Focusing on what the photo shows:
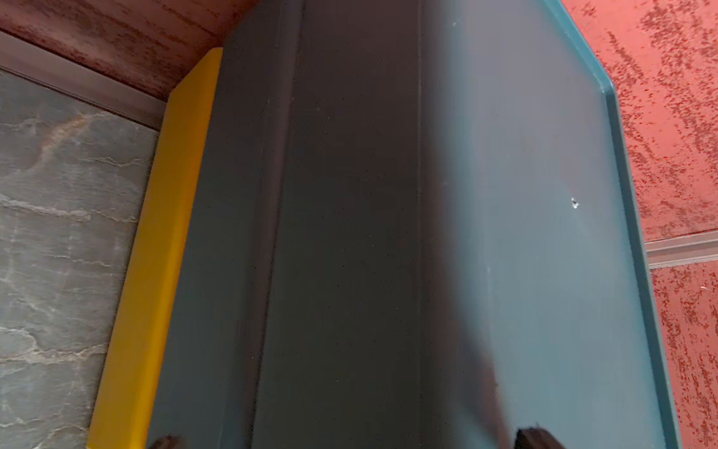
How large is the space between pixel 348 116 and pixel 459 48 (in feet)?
0.126

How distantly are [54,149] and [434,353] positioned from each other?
0.809 ft

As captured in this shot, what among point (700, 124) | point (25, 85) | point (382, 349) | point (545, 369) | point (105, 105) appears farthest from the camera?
point (700, 124)

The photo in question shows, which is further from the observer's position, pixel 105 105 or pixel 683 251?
pixel 683 251

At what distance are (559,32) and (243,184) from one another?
0.162m

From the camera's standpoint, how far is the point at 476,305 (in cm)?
9.7

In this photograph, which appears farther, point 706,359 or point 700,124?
point 706,359

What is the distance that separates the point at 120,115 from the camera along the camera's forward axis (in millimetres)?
269

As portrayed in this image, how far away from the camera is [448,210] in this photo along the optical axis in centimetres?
10.2

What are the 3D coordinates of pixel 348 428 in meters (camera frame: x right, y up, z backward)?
(-0.003, -0.045, -0.103)

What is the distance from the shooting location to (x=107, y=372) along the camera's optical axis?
0.736 feet

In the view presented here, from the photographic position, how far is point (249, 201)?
0.168 meters

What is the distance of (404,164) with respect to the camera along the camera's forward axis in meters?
0.114

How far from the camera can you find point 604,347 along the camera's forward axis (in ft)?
0.554

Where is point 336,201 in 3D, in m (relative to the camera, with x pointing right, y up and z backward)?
(-0.007, 0.007, -0.130)

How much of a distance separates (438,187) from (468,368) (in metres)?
0.039

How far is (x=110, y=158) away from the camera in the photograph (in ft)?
0.850

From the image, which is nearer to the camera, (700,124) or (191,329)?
(191,329)

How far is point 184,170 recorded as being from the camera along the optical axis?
0.723 ft

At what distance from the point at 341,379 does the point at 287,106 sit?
10.3 cm

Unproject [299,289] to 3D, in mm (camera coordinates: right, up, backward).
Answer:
(-18, -18, -131)

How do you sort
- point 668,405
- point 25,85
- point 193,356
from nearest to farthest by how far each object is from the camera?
point 193,356, point 668,405, point 25,85

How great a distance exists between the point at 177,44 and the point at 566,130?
0.744 ft
